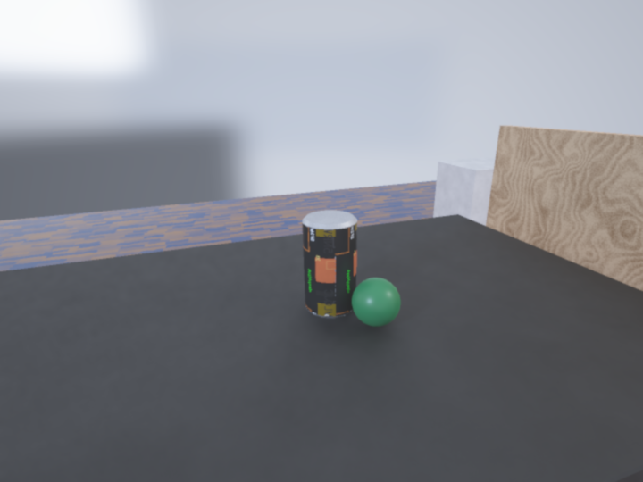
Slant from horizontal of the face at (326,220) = 1 degree
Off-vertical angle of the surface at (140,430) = 90 degrees
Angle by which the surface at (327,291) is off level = 90 degrees
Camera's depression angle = 21 degrees
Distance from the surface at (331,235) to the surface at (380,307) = 9.7 cm
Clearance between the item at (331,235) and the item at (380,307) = 0.5 cm
